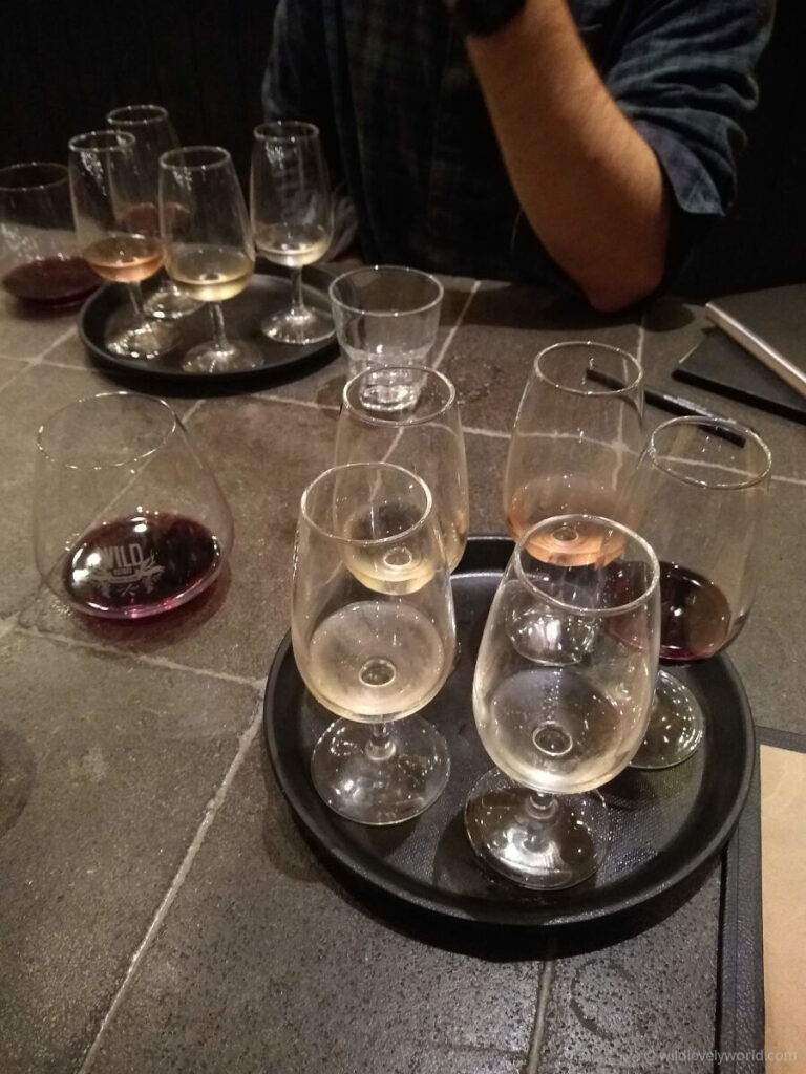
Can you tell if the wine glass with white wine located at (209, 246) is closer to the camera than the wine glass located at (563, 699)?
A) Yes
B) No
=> B)
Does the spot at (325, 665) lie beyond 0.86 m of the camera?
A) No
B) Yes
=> A)
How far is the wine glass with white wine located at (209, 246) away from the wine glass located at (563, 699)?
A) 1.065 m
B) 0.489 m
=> B)
